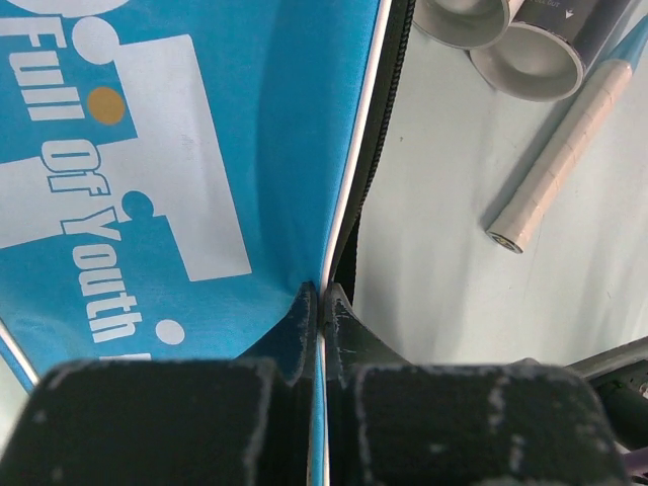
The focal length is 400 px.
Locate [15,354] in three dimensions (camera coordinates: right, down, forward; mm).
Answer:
(-120, 44, 149)

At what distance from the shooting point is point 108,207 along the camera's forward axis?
14.5cm

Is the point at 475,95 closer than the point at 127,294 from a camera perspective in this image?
No

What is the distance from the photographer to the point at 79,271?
0.15 m

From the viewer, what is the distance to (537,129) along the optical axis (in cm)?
29.9

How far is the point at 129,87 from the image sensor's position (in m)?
0.14

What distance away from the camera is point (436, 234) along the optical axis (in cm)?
28.1

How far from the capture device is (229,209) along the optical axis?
0.15 meters

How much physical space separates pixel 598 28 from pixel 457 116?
8.4 centimetres

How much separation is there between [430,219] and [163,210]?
0.598 feet

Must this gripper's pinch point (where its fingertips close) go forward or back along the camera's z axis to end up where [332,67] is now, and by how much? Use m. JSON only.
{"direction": "back", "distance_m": 0.023}

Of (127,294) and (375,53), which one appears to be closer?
(375,53)

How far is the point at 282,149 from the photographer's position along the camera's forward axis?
14.4 centimetres

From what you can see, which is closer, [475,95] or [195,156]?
[195,156]

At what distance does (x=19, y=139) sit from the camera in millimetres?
134

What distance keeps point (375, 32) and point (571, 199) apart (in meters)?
0.30

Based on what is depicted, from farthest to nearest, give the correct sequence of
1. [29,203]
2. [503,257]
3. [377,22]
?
[503,257] → [29,203] → [377,22]

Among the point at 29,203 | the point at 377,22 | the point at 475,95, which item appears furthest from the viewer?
the point at 475,95

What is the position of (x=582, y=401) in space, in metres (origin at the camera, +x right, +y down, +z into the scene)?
(0.021, 0.013, 0.032)

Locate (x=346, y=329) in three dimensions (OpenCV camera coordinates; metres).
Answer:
(0.004, 0.022, 0.098)

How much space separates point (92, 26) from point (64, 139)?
4.0 cm

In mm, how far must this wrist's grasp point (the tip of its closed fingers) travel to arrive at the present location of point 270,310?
24

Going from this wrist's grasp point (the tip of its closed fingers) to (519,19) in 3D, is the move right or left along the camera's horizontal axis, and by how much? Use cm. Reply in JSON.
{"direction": "right", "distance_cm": 10.1}

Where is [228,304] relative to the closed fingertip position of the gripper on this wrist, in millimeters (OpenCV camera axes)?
(-38, 8, 7)

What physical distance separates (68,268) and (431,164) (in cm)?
21.1

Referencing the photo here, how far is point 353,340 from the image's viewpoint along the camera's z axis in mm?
90

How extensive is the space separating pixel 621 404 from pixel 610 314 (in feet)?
0.34
